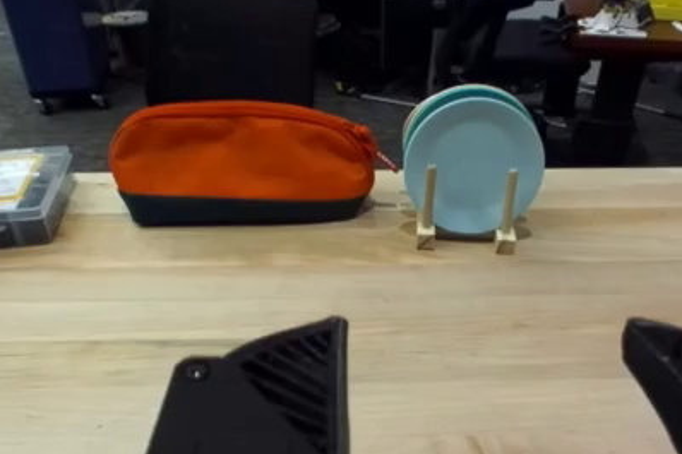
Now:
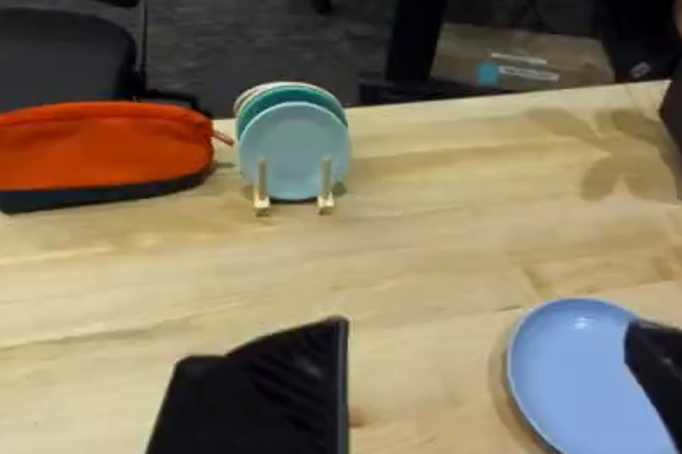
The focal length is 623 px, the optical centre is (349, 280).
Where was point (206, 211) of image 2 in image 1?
[359, 240]
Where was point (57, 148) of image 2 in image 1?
[207, 150]
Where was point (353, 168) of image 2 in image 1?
[538, 215]
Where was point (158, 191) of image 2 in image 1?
[306, 217]
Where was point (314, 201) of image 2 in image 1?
[491, 237]
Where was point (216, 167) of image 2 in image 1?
[377, 203]
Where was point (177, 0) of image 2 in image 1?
hidden
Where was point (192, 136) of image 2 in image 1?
[352, 150]
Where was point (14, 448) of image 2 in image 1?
[65, 450]
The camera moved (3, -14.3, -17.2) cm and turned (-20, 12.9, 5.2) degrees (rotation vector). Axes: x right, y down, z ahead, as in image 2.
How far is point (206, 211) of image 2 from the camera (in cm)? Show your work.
In image 1: (359, 240)
Lens distortion: small
Corrected for the turn = (359, 240) rotated by (20, -12.9, -5.2) degrees = (195, 8)
Disparity in y = 8 - 211 = -203 px
Pixels from centre = 8 - 280 = -272 px
Depth = (focal length * move down - pixels from centre * move ahead) / disparity = (623 * (-14.3) - (-272) * (-17.2)) / (-203) = (-8908.9 - 4678.4) / (-203) = -13587.3 / (-203) = 66.9 cm
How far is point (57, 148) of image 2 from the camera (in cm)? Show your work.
In image 1: (207, 150)
Lens distortion: small
Corrected for the turn = (207, 150) rotated by (20, -12.9, -5.2) degrees = (-15, -107)
Disparity in y = -107 - 148 = -255 px
Pixels from centre = -107 - 280 = -387 px
Depth = (focal length * move down - pixels from centre * move ahead) / disparity = (623 * (-14.3) - (-387) * (-17.2)) / (-255) = (-8908.9 - 6656.4) / (-255) = -15565.3 / (-255) = 61.0 cm
